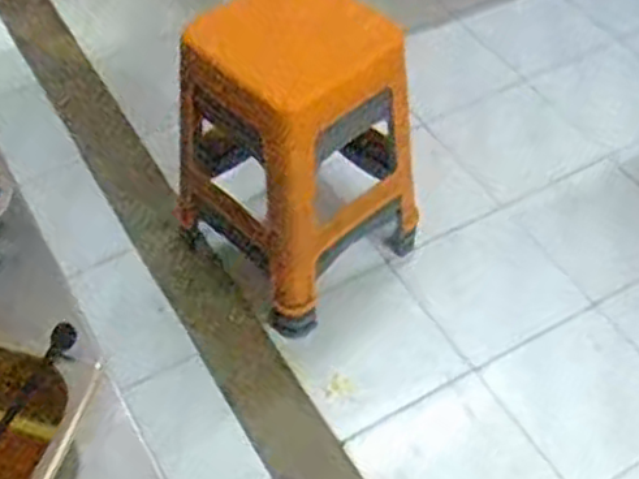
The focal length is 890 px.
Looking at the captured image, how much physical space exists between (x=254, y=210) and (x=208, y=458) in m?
0.47

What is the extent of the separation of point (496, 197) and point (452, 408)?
610mm

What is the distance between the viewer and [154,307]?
1851 millimetres

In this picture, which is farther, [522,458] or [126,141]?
[126,141]

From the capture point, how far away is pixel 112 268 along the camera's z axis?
6.235 feet

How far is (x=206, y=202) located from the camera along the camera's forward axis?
1.72m

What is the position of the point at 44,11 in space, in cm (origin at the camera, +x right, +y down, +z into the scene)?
(-72.4, -60.2, 233.7)

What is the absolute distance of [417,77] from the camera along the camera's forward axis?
2.14 meters

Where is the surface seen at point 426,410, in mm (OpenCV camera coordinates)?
(203, 326, 1685)

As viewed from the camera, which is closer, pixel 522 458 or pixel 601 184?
pixel 522 458

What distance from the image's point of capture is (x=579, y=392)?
5.727 feet

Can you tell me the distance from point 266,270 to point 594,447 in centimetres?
71.0

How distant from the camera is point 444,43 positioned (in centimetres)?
217.6

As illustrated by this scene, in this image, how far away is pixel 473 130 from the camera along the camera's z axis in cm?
217.6

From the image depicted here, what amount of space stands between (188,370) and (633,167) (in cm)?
118.1

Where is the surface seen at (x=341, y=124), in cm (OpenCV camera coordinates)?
(3.8, -20.0, 154.1)

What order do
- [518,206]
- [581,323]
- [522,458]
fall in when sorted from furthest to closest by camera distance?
[518,206] → [581,323] → [522,458]

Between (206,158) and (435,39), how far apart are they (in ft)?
2.61

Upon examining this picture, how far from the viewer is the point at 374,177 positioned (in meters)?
1.92

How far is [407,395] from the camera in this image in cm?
169.5

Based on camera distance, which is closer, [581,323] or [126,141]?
[581,323]

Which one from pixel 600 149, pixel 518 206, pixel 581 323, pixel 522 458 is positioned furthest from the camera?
pixel 600 149

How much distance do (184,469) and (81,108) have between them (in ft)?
3.96
